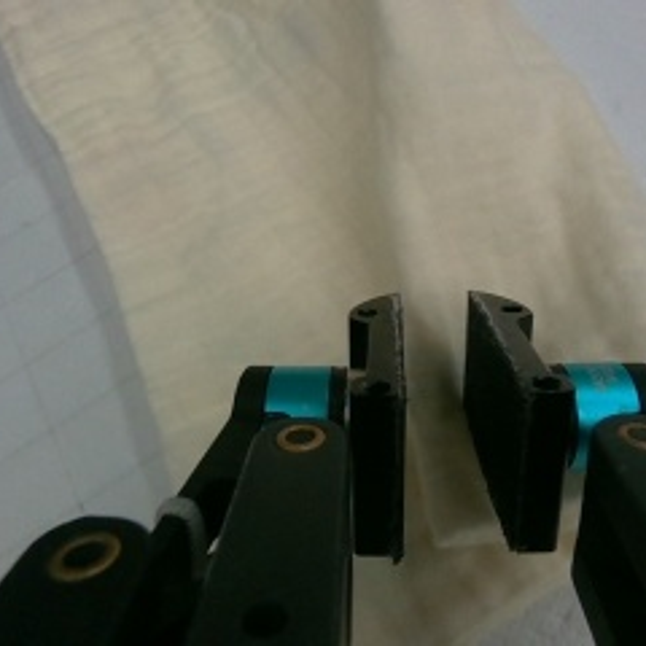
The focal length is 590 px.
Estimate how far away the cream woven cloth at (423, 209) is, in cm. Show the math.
True size: about 12.7 cm
Edge pixels: (144, 367), (594, 114)
Size in the image = sqrt((594 - 144)^2 + (367 - 114)^2) = 516 px
Distance = focal length * true size / size in the image = 590 * 12.7 / 516 = 14.5 cm
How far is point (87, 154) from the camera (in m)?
0.168
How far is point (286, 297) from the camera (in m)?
0.141
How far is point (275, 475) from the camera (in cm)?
5.8
